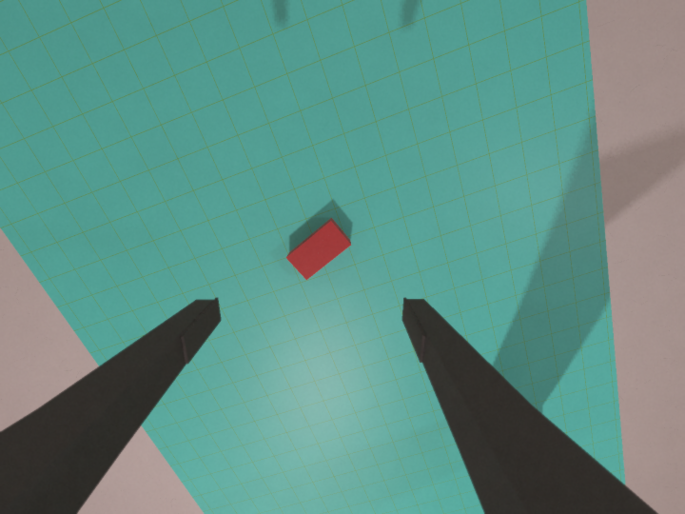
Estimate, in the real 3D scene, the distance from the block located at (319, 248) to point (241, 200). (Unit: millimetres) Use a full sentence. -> As the crow flies, the block located at (319, 248) to point (241, 200) is 78 mm.
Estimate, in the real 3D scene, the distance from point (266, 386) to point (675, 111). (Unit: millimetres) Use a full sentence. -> As the crow flies, point (266, 386) to point (675, 111) is 1253 mm.
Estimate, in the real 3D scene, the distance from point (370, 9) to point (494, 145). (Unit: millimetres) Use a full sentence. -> As the crow flies, point (370, 9) to point (494, 145) is 137 mm.
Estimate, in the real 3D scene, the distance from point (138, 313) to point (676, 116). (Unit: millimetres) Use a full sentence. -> As the crow flies, point (138, 313) to point (676, 116) is 1332 mm.
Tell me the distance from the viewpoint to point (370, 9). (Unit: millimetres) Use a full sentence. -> Point (370, 9) sits 202 mm from the camera.
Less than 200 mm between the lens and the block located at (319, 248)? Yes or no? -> no
